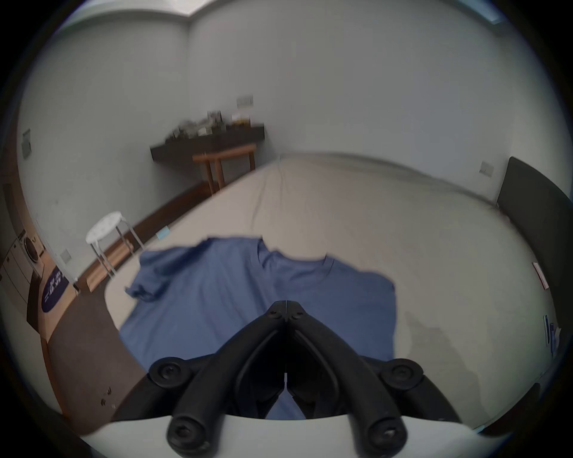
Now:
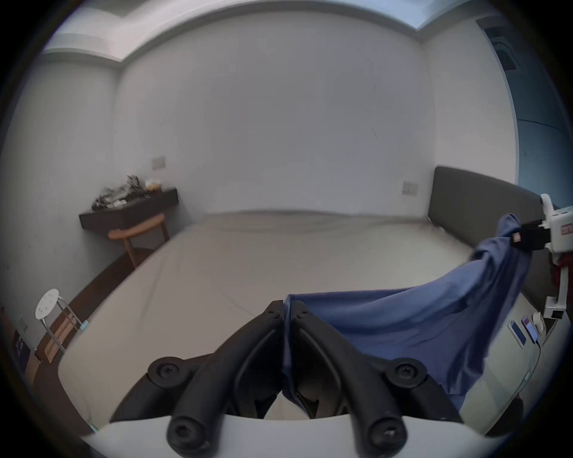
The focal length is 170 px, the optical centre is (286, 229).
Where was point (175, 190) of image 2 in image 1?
[262, 126]
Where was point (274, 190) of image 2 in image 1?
[367, 138]
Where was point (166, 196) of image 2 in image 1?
[253, 130]
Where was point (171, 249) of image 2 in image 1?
[269, 172]
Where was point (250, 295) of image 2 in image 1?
[371, 215]
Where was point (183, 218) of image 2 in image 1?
[269, 152]
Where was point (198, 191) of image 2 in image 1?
[288, 129]
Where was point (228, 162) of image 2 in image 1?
[323, 104]
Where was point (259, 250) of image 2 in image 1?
[364, 184]
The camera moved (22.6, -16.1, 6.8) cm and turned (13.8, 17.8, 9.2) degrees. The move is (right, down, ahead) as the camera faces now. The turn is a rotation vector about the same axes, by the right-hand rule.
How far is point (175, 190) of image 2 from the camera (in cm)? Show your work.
Same point in image 1: (262, 126)
Lens distortion: too large to triangulate
Depth by eye ≈ 123.3 cm
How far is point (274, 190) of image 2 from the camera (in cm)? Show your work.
Same point in image 1: (367, 138)
Lens distortion: too large to triangulate
Depth by eye ≈ 124.8 cm
